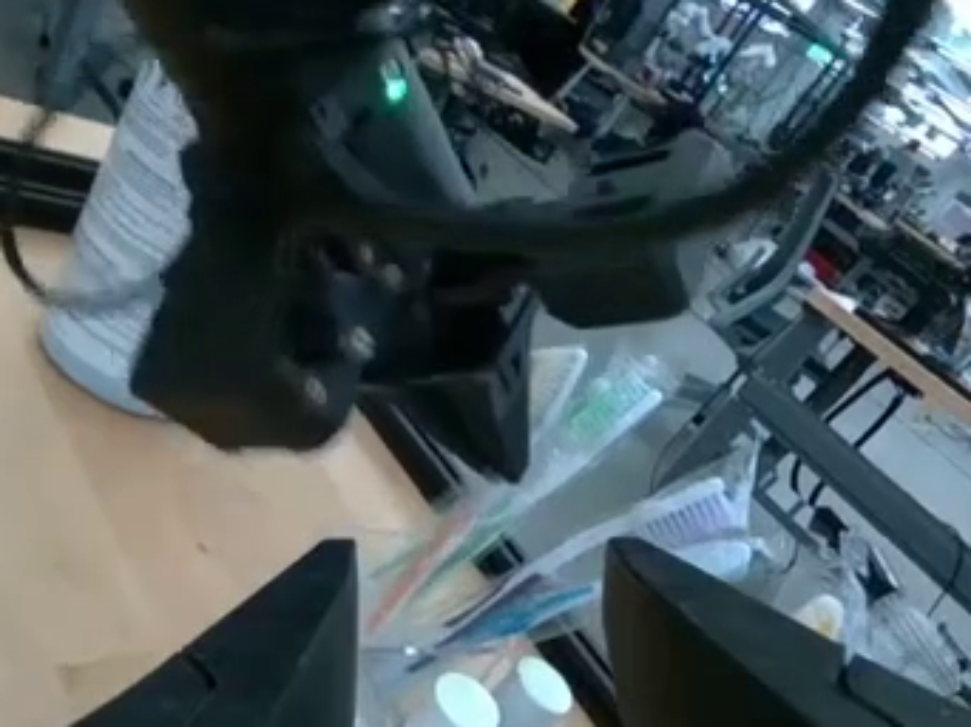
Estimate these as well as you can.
Distance from the fingertips to the white cap at <452, 725>: 17.3 centimeters.
